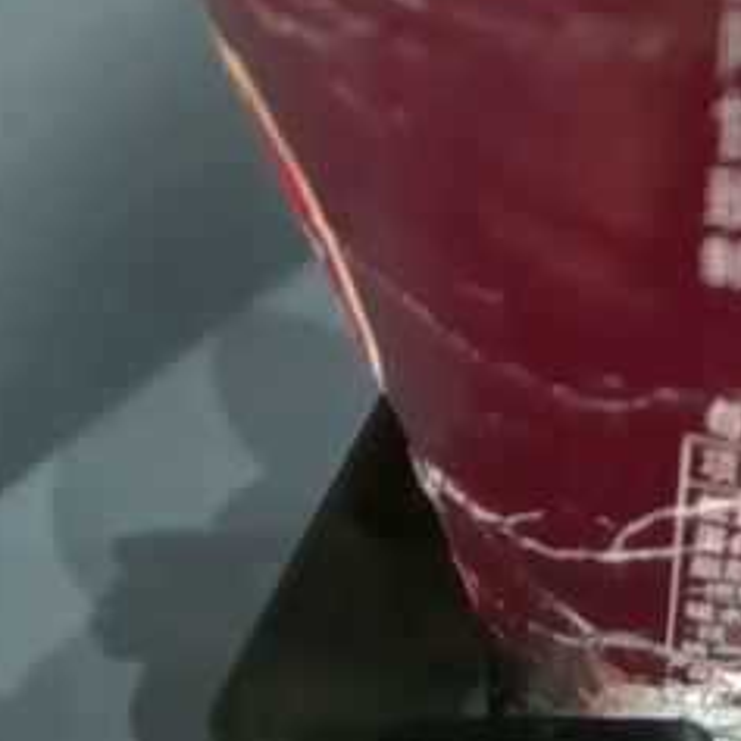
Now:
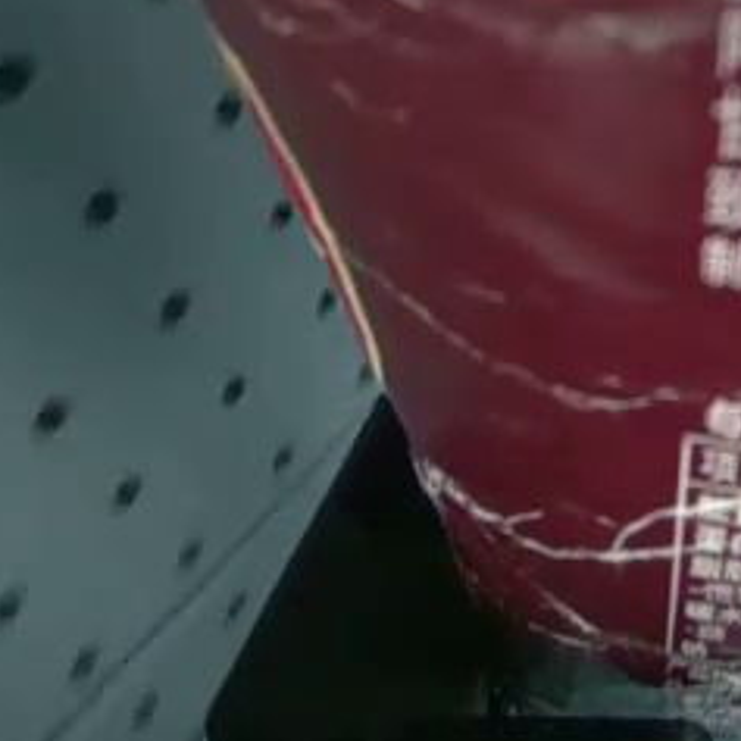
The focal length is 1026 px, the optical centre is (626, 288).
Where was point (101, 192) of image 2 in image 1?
out of view
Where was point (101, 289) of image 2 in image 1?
out of view
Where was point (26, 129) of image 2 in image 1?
out of view
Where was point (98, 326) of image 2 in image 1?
out of view
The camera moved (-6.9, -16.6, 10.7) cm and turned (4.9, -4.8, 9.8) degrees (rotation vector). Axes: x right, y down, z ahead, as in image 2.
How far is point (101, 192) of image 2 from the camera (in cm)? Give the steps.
In image 1: out of view, so can't triangulate
Estimated depth ≈ 14.6 cm
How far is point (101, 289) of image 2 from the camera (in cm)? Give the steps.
In image 1: out of view, so can't triangulate
Estimated depth ≈ 15.3 cm
